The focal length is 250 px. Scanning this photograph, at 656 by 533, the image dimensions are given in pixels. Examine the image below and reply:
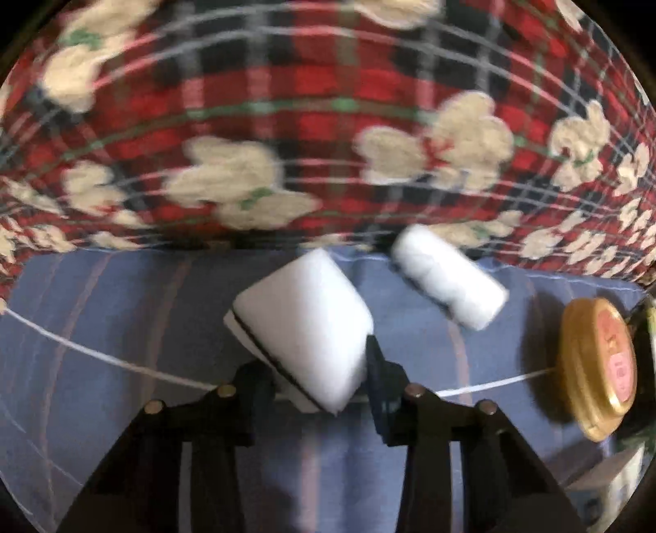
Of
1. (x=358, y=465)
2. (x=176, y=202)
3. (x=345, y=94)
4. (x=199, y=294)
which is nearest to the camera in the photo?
(x=345, y=94)

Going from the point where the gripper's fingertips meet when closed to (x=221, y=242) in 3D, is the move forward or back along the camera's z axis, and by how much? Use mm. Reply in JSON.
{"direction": "forward", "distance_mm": 24}

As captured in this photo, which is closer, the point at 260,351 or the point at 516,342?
the point at 260,351

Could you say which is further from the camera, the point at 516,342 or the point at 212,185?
the point at 516,342

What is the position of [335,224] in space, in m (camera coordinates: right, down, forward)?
(0.009, -0.032, 0.141)

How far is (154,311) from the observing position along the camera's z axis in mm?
130

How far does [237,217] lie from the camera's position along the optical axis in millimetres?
132

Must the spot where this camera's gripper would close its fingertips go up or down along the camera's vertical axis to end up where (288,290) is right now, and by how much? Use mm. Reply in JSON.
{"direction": "up", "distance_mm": 31}

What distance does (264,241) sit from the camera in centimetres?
15.5

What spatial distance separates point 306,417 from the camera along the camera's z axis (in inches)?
4.22

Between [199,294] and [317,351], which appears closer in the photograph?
[317,351]

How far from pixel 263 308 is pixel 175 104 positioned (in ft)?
0.295

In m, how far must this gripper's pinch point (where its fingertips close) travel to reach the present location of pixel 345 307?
0.034

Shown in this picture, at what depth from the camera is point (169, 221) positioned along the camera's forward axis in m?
0.131

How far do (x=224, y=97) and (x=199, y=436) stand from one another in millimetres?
113

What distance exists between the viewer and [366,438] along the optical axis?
0.102 metres

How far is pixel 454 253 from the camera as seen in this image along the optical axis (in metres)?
0.139

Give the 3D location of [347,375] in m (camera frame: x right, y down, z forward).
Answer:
(0.011, 0.039, 0.097)

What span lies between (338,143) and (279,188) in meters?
0.037

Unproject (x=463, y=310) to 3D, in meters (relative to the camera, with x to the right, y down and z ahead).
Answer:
(0.086, 0.018, 0.132)

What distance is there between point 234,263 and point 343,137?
0.103 meters

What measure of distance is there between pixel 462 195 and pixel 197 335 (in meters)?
0.166

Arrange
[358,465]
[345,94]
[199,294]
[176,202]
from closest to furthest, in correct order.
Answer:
[345,94], [358,465], [176,202], [199,294]

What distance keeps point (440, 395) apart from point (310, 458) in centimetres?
7.7

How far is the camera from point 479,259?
0.174 m

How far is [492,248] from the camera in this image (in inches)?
6.50

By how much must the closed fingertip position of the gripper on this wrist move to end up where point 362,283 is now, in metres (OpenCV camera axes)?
(0.026, -0.033, 0.024)
